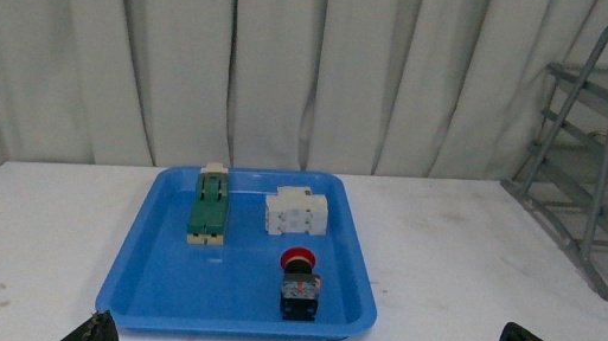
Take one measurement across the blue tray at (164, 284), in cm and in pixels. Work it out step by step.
True size ≈ 26.4 cm
Edges: (123, 244), (363, 257)
Size in pixels = √((363 − 123)² + (257 − 244)²) = 240 px
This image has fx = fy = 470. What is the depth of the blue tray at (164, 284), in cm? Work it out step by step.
Depth = focal length × true size ÷ size in pixels = 470 × 26.4 ÷ 240 = 51.7 cm
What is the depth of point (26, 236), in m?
0.590
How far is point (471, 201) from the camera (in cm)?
69.9
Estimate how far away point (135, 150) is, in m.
0.722
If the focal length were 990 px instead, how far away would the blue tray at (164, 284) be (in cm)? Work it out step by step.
Depth = focal length × true size ÷ size in pixels = 990 × 26.4 ÷ 240 = 108.9 cm
